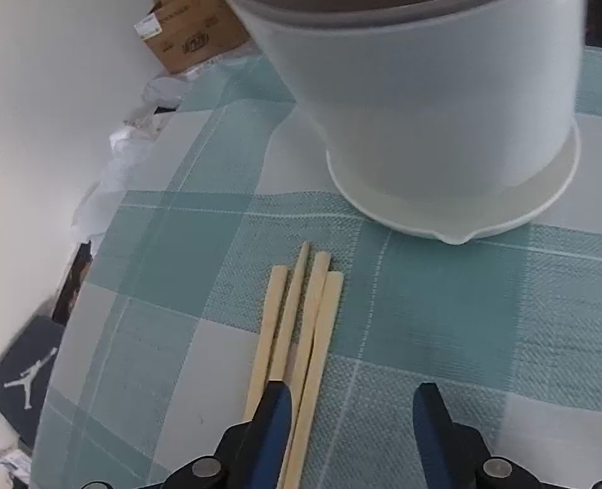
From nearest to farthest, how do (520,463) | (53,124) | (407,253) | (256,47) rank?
(520,463) → (407,253) → (53,124) → (256,47)

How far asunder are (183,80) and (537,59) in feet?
3.482

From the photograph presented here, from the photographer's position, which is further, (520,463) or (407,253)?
(407,253)

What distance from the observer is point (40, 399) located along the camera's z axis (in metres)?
0.575

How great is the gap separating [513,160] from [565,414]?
86 millimetres

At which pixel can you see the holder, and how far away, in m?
[438, 63], 0.077 m

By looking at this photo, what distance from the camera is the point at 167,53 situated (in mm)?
961

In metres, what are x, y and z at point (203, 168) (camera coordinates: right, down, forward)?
(-0.061, -0.048, 0.235)

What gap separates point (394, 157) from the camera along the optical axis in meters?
0.114

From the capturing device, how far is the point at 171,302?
0.192 meters

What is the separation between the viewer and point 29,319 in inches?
31.30

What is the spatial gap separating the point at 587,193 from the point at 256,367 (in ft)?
0.517

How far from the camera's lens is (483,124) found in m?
0.092

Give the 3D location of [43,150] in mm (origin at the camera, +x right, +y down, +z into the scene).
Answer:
(-645, -249, 794)

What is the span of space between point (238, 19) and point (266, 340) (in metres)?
0.980

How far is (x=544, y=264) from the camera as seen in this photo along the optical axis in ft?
0.412

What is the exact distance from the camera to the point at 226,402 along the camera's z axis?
0.152 m

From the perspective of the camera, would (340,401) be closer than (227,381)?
Yes
